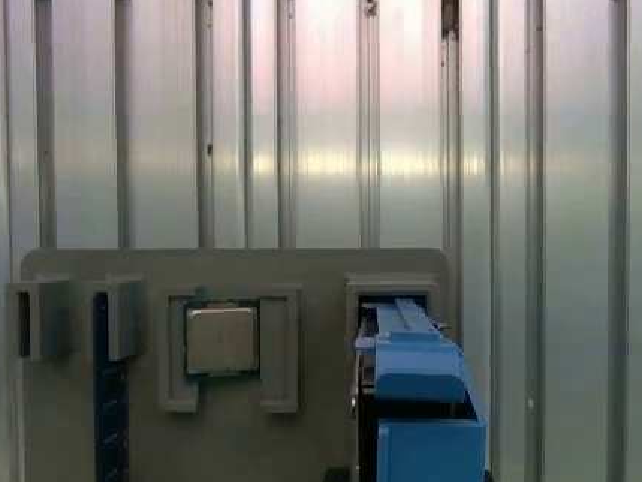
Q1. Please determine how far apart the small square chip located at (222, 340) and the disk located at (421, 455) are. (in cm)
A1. The segment joining the small square chip located at (222, 340) and the disk located at (421, 455) has a length of 17.7 cm.

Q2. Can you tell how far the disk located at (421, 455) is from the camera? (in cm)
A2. The camera is separated from the disk located at (421, 455) by 11.2 cm.

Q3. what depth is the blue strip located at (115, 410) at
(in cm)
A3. From where the picture was taken, the blue strip located at (115, 410) is about 27.9 cm away.

